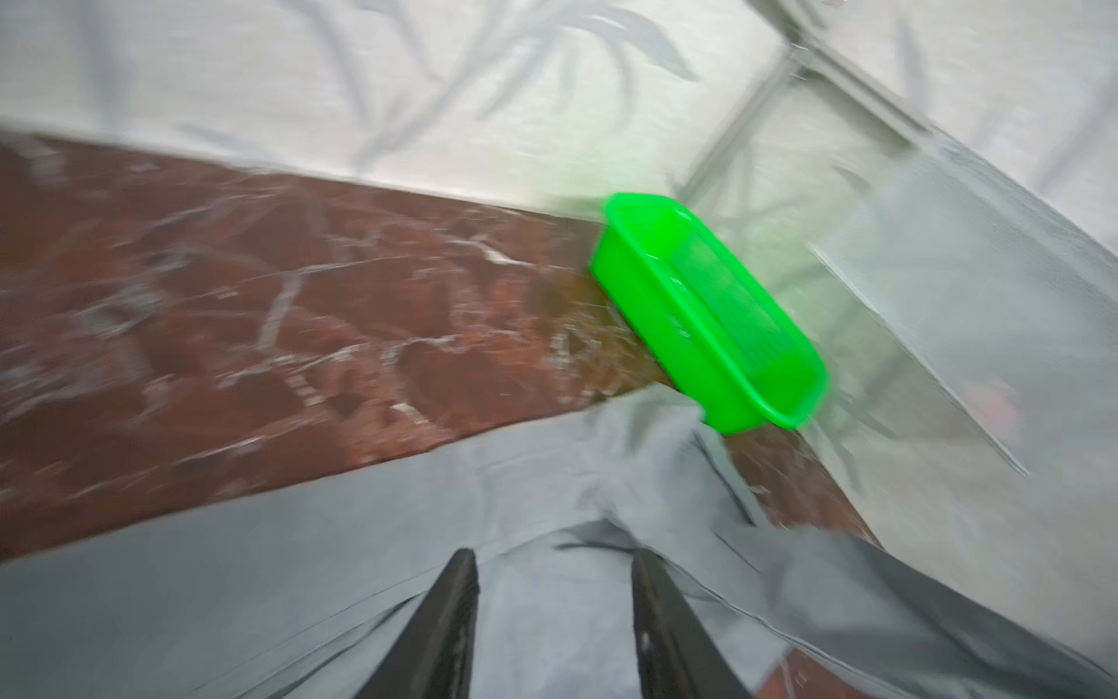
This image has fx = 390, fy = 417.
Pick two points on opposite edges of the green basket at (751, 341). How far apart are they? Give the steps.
True span: about 34.6 cm
Edges: (605, 205), (797, 427)
Span in pixels = sqrt((797 - 605)^2 + (427 - 205)^2) = 294 px
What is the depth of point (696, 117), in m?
0.69
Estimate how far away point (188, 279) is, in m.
0.30
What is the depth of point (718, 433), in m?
0.50
